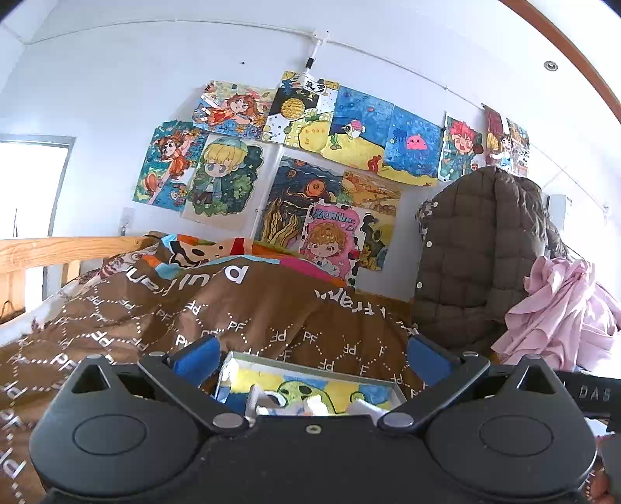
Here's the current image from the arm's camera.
Pixel (322, 230) has a depth from the camera of 112.8 centimeters.
The distance from the camera to pixel (426, 124) comes out to 115.9 centimeters.
The z-distance from the camera to pixel (515, 192) is 72.2 centimeters.
The distance from pixel (512, 184) to pixel (528, 109) is 110.1 centimeters.
From the lens, pixel (512, 184) is about 74.6 centimeters away.
Seen from the camera, pixel (528, 109) lies at a depth of 122.9 centimeters.
